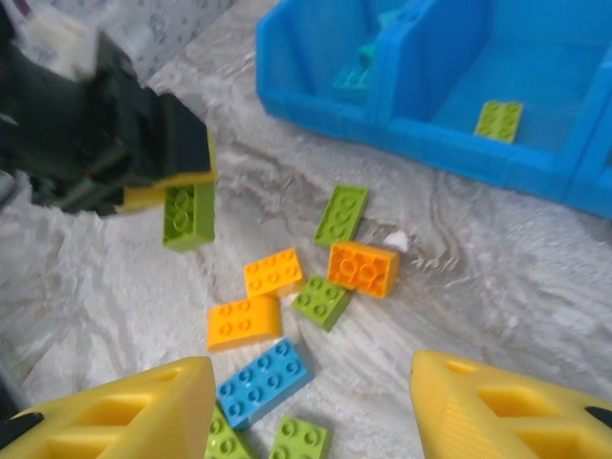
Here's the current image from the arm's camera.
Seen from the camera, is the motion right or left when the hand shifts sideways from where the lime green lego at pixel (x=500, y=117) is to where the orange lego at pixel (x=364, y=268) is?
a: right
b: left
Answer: b
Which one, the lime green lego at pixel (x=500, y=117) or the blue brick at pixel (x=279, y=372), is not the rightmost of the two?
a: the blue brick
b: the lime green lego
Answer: a
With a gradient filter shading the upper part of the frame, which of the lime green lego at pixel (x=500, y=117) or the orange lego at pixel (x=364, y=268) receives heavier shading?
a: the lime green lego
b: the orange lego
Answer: a
